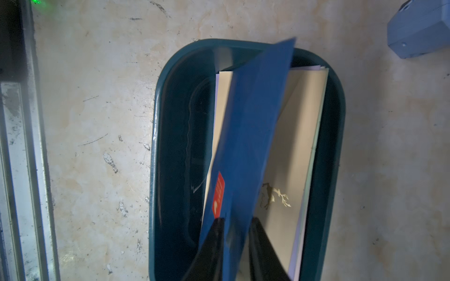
### In the direction the gripper is pointing, how far off is the storage box near column 170, row 170?
68 millimeters forward.

### Would moving the gripper 20 millimeters in its pointing direction leave it still before the red sticker near column 219, row 194? (yes/no)
yes

### Which way is the storage box near column 170, row 170 from the fingertips, left or right, and how far?
About 64 millimeters to the left.

